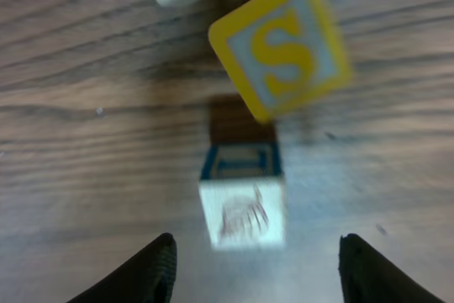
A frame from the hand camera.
(1) How much does the wrist need to advance for the fingertips to be even with the reddish-brown drawing at pixel <246, 222>?
Solution: 0.7 cm
(2) How far must the arm move sideways so the gripper is aligned with the reddish-brown drawing at pixel <246, 222>?
Solution: 0.2 cm left
(3) pointing at the wooden block at pixel <242, 180>: required horizontal and vertical move
A: 0.4 cm left / 2.3 cm down
B: 0.4 cm left / 2.3 cm up
Solution: B: 0.4 cm left / 2.3 cm up
(4) What forward distance along the gripper's axis separates the fingertips from the wooden block at pixel <242, 180>?
Solution: 0.9 cm
